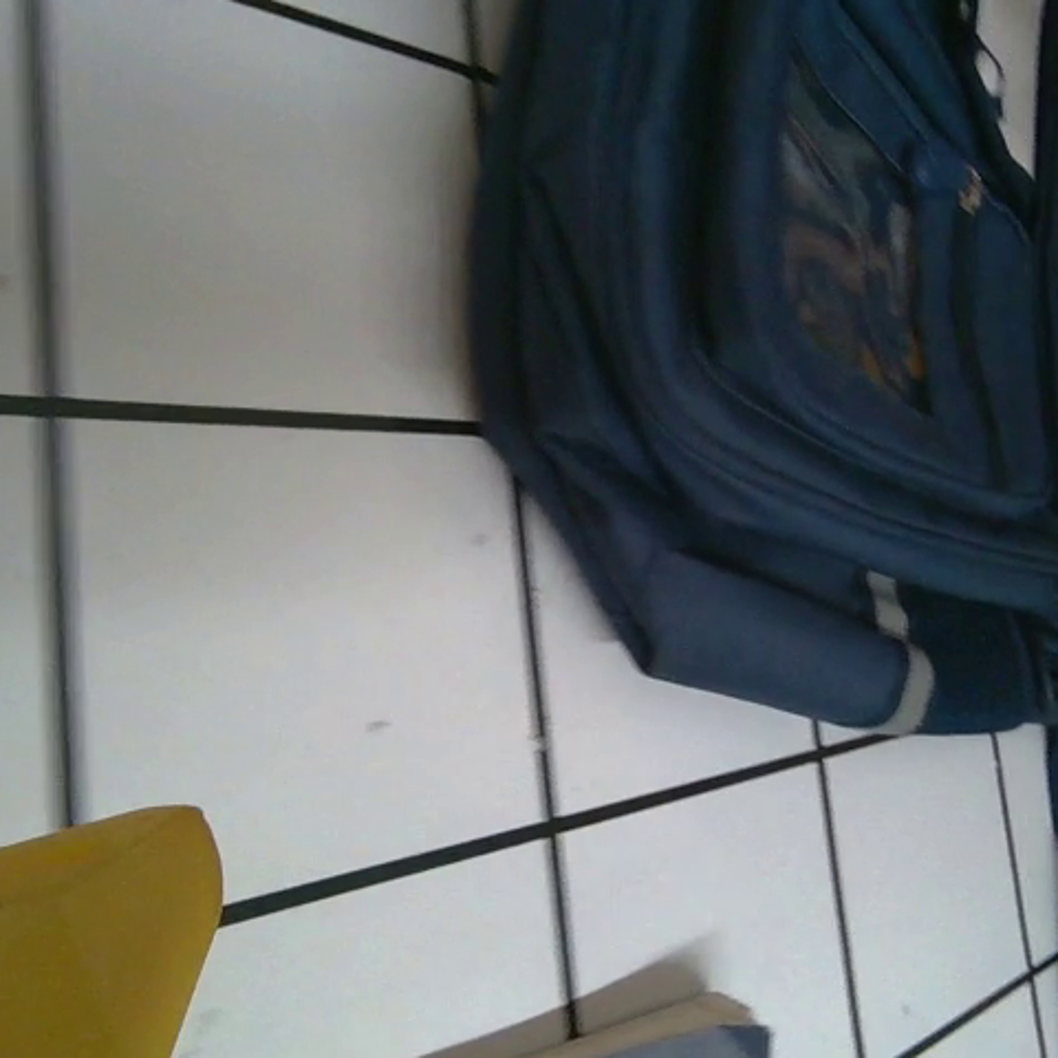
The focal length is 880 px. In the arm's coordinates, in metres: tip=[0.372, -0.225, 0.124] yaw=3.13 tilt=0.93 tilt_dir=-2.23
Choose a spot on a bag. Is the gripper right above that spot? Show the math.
Bag: at (880, 375)
Going straight down, the gripper lands at: (302, 798)
Offset right in the picture ≈ 0.120 m
Offset up in the picture ≈ 0.104 m
Picture right, in the arm's axes = (cos(yaw), sin(yaw)) = (cos(3.13), sin(3.13)) = (-1.000, 0.012)
Picture up, in the arm's axes = (-sin(yaw), cos(yaw)) = (-0.012, -1.000)
Move = offset right × picture right + offset up × picture up = 0.120 × (-1.000, 0.012) + 0.104 × (-0.012, -1.000) = (-0.121, -0.103) m
Target = tip + move = (0.372, -0.225) + (-0.121, -0.103) = (0.251, -0.328) m
Distance to move = √((-0.121)² + (-0.103)²) = 0.159 m
Lined up (within 0.02 m)? 0.159 ≥ 0.02, so no
